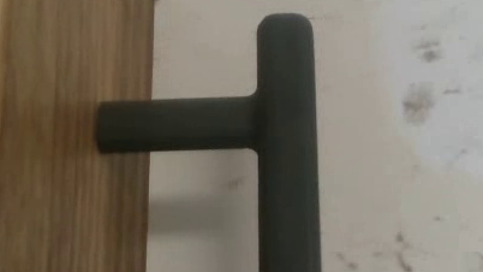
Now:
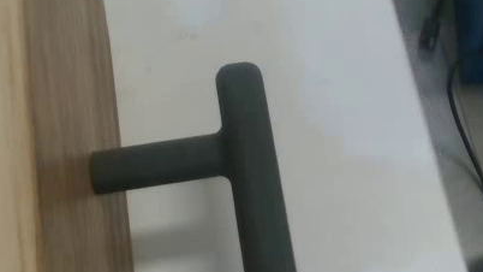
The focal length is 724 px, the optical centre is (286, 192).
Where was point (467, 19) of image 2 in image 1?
out of view
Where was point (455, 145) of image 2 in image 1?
out of view
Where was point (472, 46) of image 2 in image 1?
out of view
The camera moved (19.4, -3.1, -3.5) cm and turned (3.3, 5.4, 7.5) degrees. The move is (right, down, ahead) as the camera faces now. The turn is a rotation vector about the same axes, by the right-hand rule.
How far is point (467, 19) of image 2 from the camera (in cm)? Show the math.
In image 1: out of view, so can't triangulate
Depth ~ 88.7 cm
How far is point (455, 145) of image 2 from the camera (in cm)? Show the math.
In image 1: out of view, so can't triangulate
Depth ~ 90.4 cm
